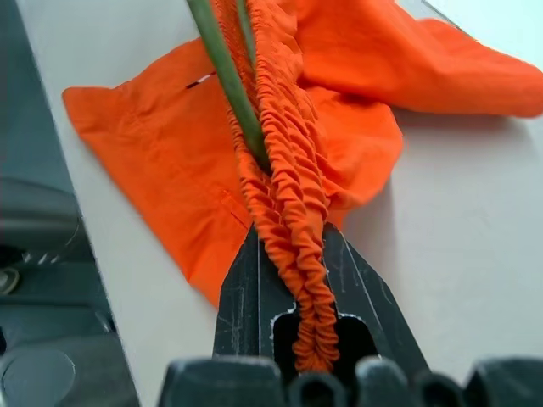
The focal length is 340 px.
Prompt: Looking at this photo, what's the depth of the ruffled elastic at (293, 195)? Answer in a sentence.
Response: Judging by eye, the ruffled elastic at (293, 195) is 66 millimeters from the camera.

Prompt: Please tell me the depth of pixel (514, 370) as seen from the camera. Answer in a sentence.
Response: The distance between the camera and pixel (514, 370) comes out to 47 millimeters.

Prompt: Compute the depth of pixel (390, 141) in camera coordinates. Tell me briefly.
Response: Pixel (390, 141) is at a depth of 182 millimeters.

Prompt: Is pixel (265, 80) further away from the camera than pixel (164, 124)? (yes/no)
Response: no

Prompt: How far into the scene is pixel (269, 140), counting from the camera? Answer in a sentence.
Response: From where the picture was taken, pixel (269, 140) is about 71 millimeters away.

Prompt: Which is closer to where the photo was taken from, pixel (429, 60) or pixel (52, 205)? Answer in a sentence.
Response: Comparing pixel (429, 60) with pixel (52, 205), the nearer to the camera is pixel (429, 60).

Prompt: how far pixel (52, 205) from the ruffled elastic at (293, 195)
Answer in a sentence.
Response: The direct distance between pixel (52, 205) and the ruffled elastic at (293, 195) works out to 437 millimeters.

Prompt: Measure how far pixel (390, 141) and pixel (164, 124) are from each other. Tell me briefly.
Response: The Euclidean distance from pixel (390, 141) to pixel (164, 124) measures 151 millimeters.

